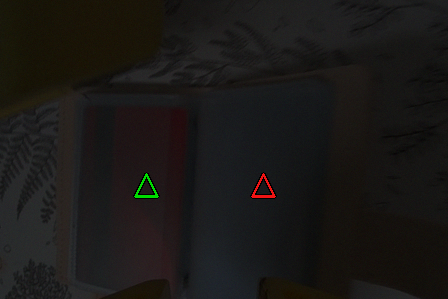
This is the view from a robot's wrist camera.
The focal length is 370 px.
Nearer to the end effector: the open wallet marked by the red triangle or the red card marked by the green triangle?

the open wallet

